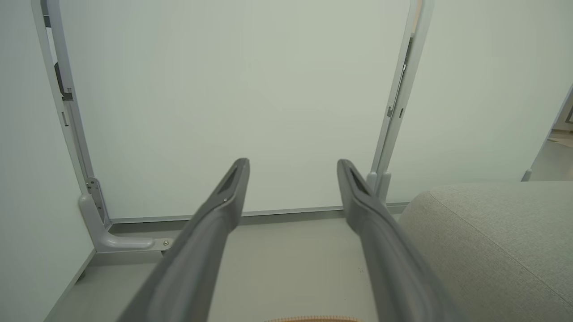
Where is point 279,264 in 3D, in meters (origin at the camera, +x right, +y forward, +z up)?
(-0.023, 0.710, -0.357)

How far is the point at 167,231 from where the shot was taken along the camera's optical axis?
79.1 centimetres

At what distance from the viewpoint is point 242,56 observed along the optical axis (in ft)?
2.00

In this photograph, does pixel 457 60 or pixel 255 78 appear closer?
pixel 255 78

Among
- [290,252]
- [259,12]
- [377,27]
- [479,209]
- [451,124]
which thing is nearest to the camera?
[479,209]

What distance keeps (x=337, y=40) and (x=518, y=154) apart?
1.11 metres

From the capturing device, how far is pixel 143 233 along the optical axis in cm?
76.7

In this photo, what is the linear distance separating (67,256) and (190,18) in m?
0.65

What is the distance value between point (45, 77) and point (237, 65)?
0.42 metres

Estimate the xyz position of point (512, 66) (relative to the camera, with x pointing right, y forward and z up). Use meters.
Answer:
(0.896, 0.821, 0.351)

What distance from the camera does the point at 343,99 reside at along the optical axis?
2.390 ft

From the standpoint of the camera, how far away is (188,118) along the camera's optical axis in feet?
2.10

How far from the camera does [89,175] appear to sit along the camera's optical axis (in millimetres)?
630

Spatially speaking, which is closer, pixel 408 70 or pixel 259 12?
pixel 259 12

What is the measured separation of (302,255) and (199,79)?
0.65 meters

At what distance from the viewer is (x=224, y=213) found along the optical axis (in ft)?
0.26

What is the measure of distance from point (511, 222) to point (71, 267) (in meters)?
1.00

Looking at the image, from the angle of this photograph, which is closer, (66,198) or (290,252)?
(66,198)

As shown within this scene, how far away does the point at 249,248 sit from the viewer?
0.76m

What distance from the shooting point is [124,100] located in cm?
58.6

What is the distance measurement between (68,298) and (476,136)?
4.983 feet

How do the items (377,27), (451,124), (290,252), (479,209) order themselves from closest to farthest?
(479,209), (377,27), (290,252), (451,124)

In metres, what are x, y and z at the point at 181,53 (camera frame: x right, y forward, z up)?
(-0.277, 0.575, 0.268)
